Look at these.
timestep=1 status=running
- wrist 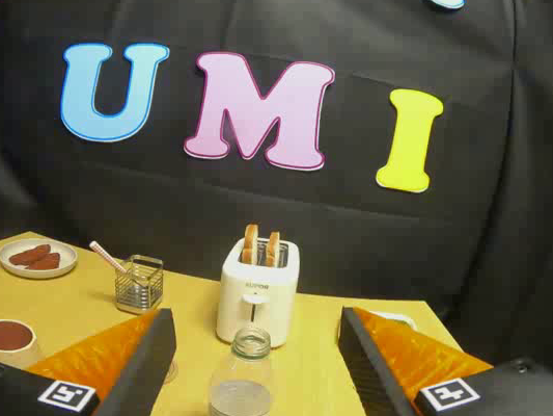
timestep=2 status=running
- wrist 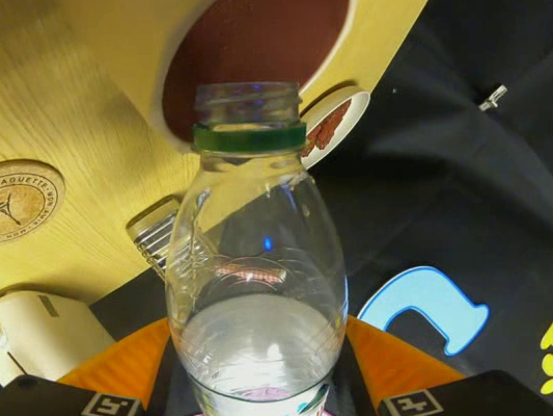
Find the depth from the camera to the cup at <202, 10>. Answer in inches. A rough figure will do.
about 2 inches
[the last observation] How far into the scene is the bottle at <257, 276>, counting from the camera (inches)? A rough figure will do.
about 4 inches
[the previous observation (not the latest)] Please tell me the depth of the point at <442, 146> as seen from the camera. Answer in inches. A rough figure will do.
about 33 inches
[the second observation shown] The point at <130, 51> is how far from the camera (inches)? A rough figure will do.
about 3 inches
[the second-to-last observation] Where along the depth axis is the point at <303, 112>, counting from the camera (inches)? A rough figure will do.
about 32 inches
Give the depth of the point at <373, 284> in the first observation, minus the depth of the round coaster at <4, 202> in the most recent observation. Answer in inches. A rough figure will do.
29 inches
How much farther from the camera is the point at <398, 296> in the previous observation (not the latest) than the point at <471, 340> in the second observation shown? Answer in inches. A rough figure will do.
9 inches
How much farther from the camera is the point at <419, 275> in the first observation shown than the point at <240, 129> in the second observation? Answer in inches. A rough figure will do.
32 inches
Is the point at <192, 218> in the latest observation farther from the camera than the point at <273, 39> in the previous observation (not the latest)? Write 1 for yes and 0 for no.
0
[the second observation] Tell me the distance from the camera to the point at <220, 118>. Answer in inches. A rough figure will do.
about 3 inches
